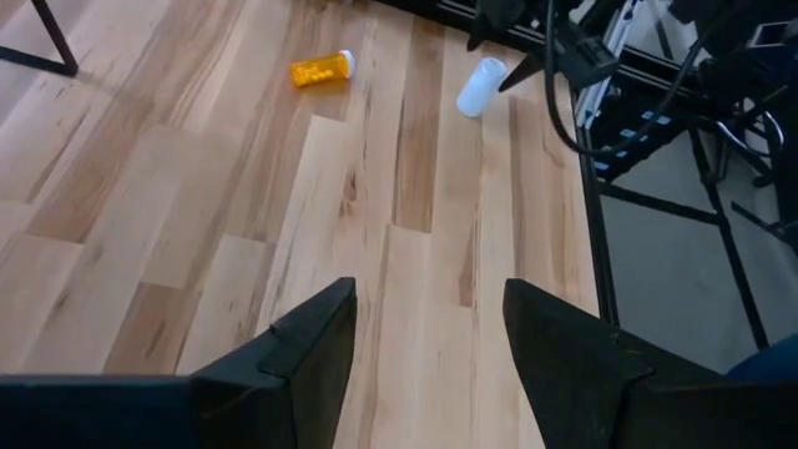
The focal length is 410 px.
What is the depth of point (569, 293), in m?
0.402
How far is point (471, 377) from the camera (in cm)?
33.6
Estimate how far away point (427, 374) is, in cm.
32.6
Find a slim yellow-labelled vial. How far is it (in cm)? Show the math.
Location: (331, 67)
Endpoints: (291, 77), (353, 62)
Apparent span = sqrt((353 - 291)**2 + (77 - 62)**2) = 64 px
Physical span ~ 6.6 cm
Distance from the camera = focal length * physical span / apparent span = 410 * 6.6 / 64 = 42.3 cm
